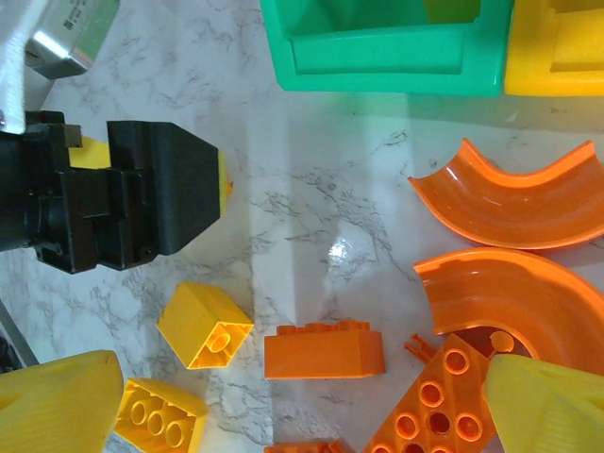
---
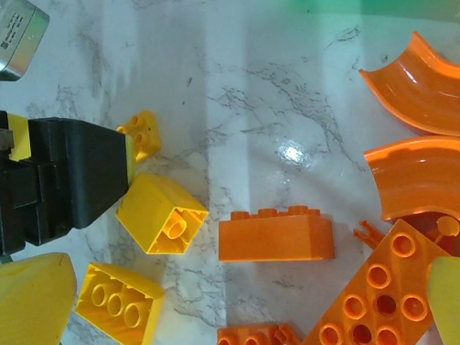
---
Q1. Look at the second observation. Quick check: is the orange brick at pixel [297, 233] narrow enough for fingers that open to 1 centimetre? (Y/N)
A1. N.

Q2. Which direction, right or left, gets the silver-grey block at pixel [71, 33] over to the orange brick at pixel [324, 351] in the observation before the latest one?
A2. Right.

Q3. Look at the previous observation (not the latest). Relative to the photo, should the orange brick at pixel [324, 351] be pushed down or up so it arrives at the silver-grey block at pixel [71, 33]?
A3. Up.

